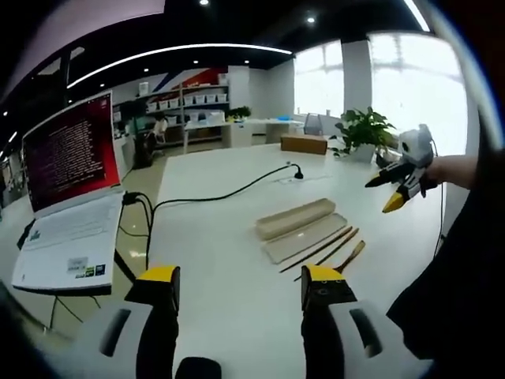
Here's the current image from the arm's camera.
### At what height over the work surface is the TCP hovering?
16.5 cm

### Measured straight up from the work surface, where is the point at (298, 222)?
1.6 cm

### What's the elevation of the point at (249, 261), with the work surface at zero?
0.0 cm

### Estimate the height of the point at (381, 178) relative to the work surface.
15.5 cm

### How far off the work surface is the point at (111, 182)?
15.2 cm

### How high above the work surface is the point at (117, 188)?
13.5 cm

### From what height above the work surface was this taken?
26.9 cm

